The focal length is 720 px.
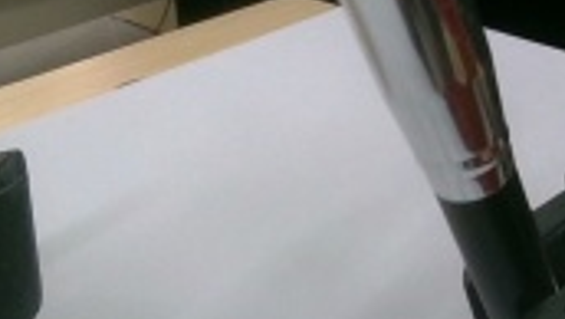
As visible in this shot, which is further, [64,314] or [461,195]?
[64,314]

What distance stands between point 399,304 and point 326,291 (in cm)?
3.2

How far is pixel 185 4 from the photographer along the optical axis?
1.46m

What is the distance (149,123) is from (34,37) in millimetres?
1363

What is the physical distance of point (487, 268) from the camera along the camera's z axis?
14.5cm

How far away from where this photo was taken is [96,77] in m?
0.55

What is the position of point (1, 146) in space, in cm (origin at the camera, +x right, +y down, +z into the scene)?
(-16.5, -0.8, 42.0)

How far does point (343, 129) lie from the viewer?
1.445ft

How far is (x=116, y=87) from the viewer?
0.53 m

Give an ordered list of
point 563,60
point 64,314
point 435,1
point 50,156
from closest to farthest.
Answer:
point 435,1
point 64,314
point 50,156
point 563,60

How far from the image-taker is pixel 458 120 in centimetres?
12.3

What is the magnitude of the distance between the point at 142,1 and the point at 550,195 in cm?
165.5

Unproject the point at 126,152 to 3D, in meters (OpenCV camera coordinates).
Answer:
(-0.090, -0.004, 0.415)

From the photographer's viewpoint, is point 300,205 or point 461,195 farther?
point 300,205

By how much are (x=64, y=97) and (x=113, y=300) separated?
0.25 meters

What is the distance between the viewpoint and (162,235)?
1.145 feet

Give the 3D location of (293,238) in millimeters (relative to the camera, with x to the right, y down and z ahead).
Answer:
(6, 38, 349)

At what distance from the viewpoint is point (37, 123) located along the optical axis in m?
0.44

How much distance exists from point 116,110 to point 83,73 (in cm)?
11.5

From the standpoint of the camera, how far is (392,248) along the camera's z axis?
0.34 metres

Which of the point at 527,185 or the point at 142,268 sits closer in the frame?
the point at 142,268

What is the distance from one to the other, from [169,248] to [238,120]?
0.428 ft

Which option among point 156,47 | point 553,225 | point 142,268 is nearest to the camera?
point 553,225
